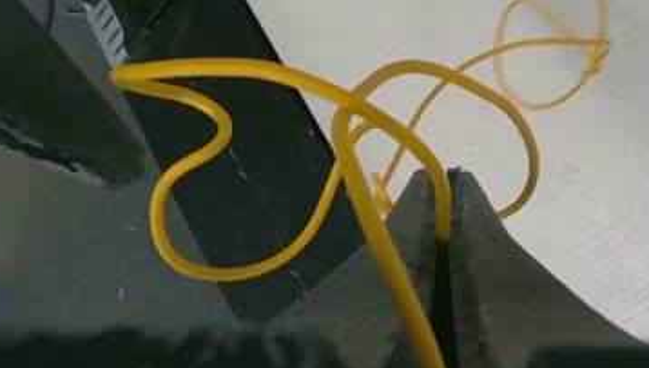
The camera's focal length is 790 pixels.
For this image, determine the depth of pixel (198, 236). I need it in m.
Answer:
0.552
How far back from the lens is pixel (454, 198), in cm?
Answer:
12.3
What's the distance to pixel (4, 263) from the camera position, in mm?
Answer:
714
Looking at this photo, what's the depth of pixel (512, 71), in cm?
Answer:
38.6
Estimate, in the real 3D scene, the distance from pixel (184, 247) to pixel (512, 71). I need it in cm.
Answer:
27.6
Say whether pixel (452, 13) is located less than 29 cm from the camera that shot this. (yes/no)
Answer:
no
